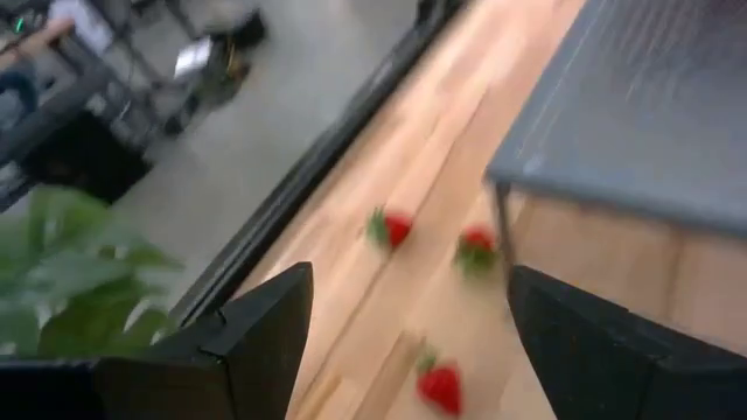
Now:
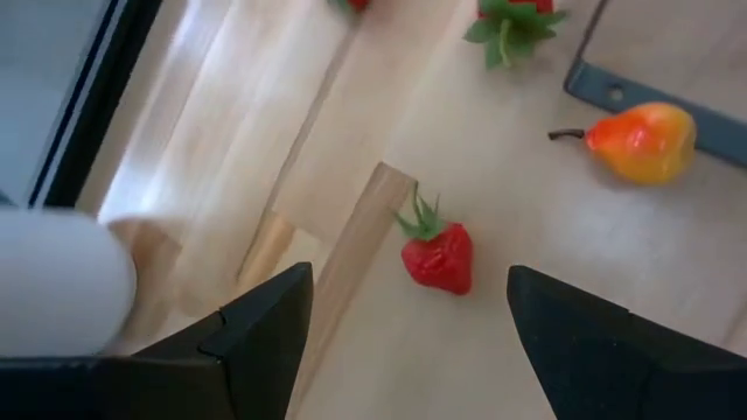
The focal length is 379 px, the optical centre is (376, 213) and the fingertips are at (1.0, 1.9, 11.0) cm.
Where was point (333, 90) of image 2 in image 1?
[374, 293]
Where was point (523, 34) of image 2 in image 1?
[482, 260]
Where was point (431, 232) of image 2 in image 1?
[434, 366]
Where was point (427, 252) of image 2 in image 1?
[432, 379]
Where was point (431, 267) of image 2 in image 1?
[434, 387]
